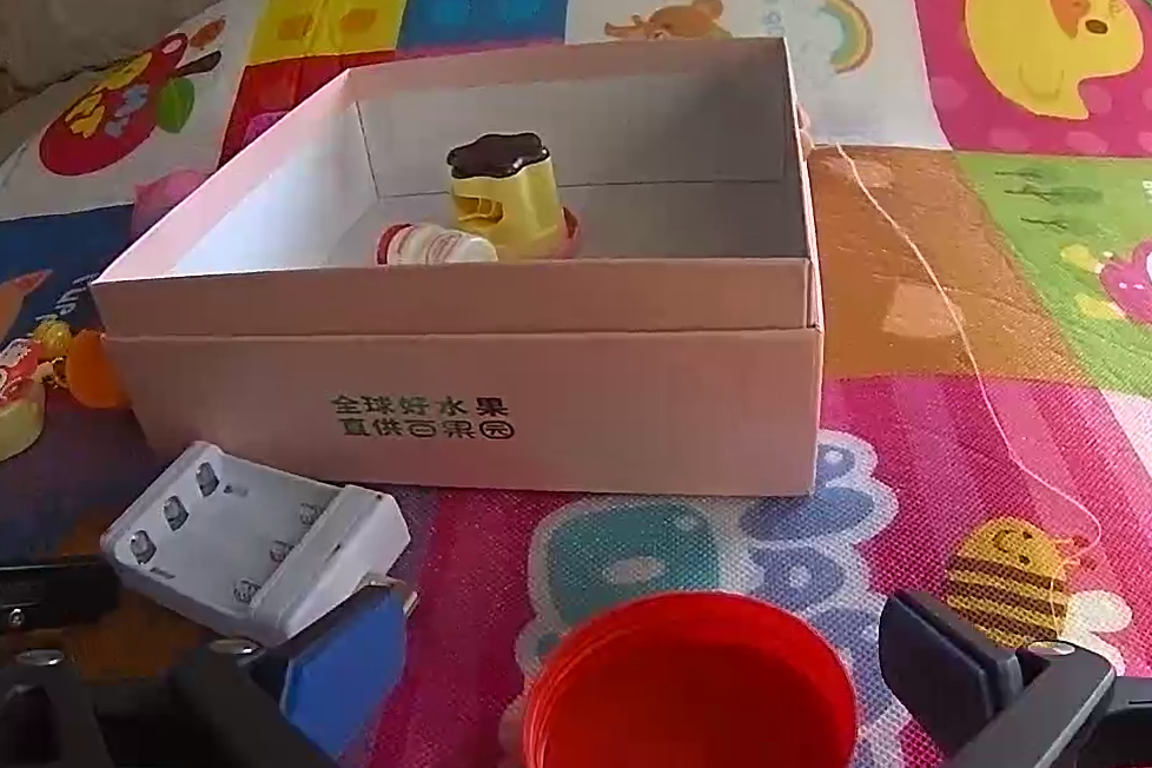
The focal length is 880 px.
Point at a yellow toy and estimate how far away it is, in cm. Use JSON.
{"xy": [503, 193], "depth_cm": 31.3}
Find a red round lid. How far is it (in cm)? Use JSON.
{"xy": [694, 710], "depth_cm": 17.1}
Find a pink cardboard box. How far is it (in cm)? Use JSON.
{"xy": [462, 404], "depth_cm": 21.7}
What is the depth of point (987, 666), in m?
0.096
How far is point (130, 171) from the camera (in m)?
0.452
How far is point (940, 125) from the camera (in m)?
0.431
